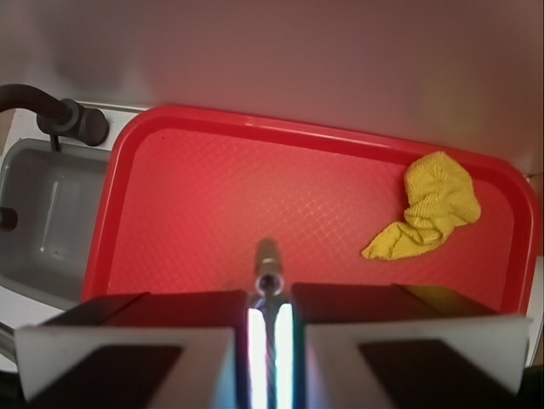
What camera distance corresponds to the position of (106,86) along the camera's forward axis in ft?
0.909

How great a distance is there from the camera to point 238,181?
0.279 meters

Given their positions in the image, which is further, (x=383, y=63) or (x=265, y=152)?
(x=265, y=152)

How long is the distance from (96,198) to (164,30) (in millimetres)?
213

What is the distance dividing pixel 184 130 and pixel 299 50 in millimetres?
151

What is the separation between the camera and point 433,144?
0.247 meters

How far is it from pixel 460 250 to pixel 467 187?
0.061 metres

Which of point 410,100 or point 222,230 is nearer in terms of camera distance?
point 410,100

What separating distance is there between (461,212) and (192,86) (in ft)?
0.851

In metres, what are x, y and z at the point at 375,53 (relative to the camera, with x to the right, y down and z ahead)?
(0.072, -0.096, 0.168)

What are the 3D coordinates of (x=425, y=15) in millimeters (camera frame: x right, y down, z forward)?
(86, -100, 135)

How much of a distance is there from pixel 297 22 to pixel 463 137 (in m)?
0.172

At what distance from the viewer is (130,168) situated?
0.291m

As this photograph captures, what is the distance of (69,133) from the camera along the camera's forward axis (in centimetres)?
27.4

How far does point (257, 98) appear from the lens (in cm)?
24.5

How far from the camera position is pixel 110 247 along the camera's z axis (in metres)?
0.283

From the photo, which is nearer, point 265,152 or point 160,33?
point 160,33

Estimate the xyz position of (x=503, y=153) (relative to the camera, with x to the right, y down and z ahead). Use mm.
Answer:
(216, -48, 230)

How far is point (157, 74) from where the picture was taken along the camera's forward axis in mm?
241

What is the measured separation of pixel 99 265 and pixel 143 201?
3.05 inches

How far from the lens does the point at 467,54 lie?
5.89 inches
